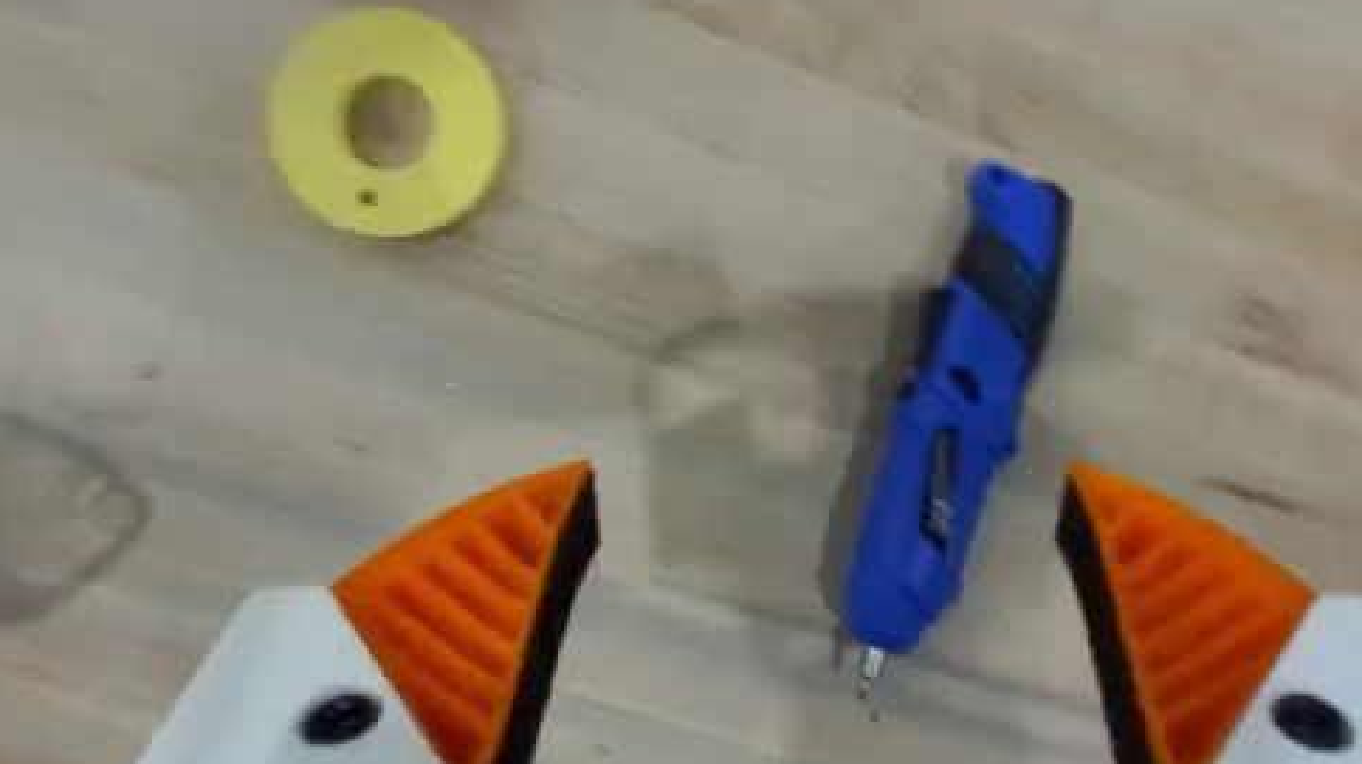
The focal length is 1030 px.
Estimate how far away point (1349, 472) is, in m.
0.463
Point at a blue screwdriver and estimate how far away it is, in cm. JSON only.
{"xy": [988, 311], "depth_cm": 40.6}
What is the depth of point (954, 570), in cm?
41.2
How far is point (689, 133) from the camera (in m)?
0.427
